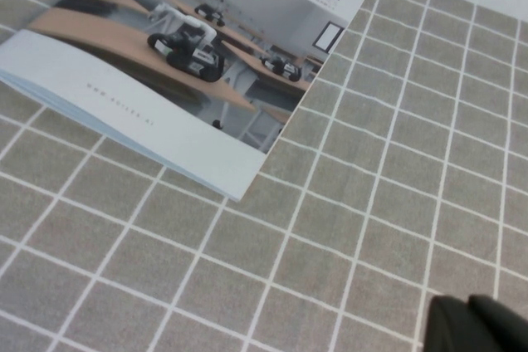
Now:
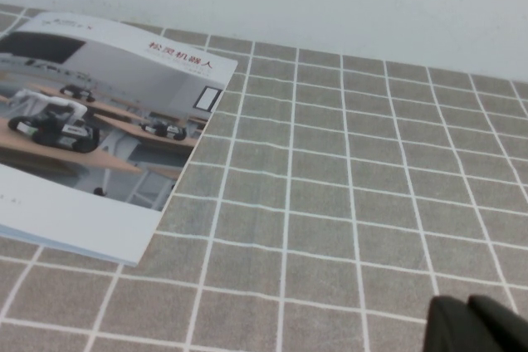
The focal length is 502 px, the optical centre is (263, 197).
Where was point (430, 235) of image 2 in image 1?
[508, 228]
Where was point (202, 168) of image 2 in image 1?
[309, 115]
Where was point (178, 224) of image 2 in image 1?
[278, 169]
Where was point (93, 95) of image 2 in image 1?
[223, 19]
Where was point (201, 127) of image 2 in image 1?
[316, 69]
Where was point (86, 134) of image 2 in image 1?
[213, 61]
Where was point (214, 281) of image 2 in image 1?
[300, 231]
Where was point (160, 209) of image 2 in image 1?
[266, 152]
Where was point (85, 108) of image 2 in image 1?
[214, 32]
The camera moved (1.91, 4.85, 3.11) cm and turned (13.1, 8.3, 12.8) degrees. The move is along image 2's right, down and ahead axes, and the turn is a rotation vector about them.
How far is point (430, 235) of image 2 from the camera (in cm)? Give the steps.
Same point in image 1: (508, 228)
Lens distortion: small
Without the rotation = (508, 228) rotated by (-13.1, -8.3, -12.8) degrees = (442, 294)
Parallax in y = 294 - 235 = 59 px
Pixels from centre = 294 - 197 = 97 px
Depth = (focal length * move down - pixels from centre * move ahead) / parallax = (502 * 4.85 - 97 * 3.11) / 59 = (2434.7 - 301.67) / 59 = 2133.03 / 59 = 36.2 cm
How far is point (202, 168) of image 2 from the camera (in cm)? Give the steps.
Same point in image 1: (309, 115)
Lens distortion: small
Without the rotation = (309, 115) rotated by (-13.1, -8.3, -12.8) degrees = (230, 230)
Parallax in y = 230 - 168 = 62 px
Pixels from centre = 230 - 197 = 33 px
Depth = (focal length * move down - pixels from centre * move ahead) / parallax = (502 * 4.85 - 33 * 3.11) / 62 = (2434.7 - 102.63) / 62 = 2332.07 / 62 = 37.6 cm
